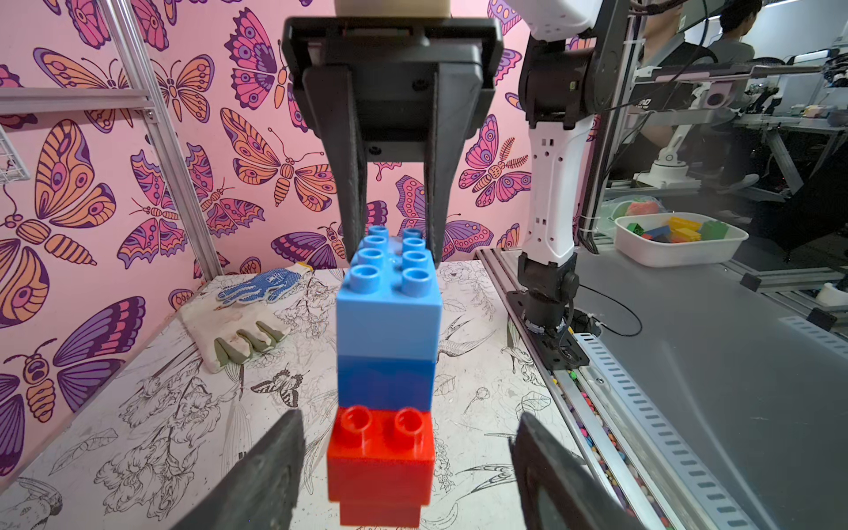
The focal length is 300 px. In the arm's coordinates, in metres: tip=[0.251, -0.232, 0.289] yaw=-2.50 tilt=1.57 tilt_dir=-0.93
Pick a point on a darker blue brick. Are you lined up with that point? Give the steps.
Darker blue brick: at (385, 383)
Going straight down, the gripper lands at: (411, 426)
Gap right in the picture ≈ -0.007 m
Gap up in the picture ≈ 0.004 m
Picture right, in the arm's axes = (cos(yaw), sin(yaw)) = (cos(-2.50), sin(-2.50)) = (-0.801, -0.598)
Picture up, in the arm's axes = (-sin(yaw), cos(yaw)) = (0.598, -0.801)
Move = gap right * picture right + gap up * picture up = -0.007 * (-0.801, -0.598) + 0.004 * (0.598, -0.801) = (0.008, 0.001) m
Goal = tip + move = (0.251, -0.232) + (0.008, 0.001) = (0.259, -0.231) m
Length of the move = sqrt(0.008^2 + 0.001^2) = 0.008 m
Lined up (within 0.02 m)? 0.008 < 0.02, so yes
